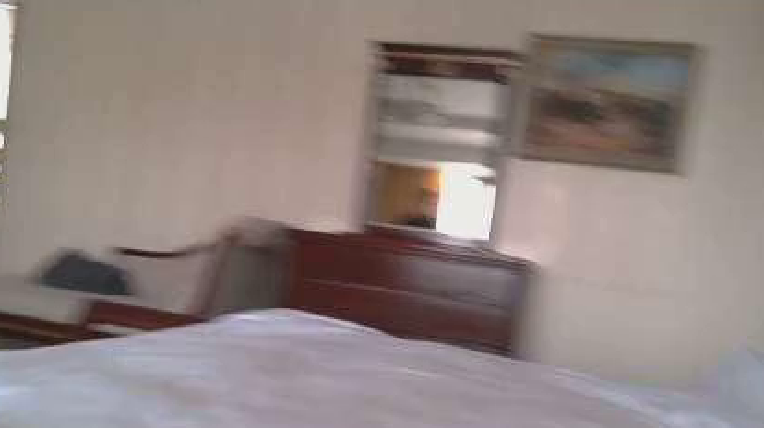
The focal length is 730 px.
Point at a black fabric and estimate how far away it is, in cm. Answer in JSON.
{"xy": [71, 270], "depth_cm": 382.6}
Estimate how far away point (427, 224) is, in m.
3.683
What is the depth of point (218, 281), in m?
3.237
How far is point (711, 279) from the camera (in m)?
3.399
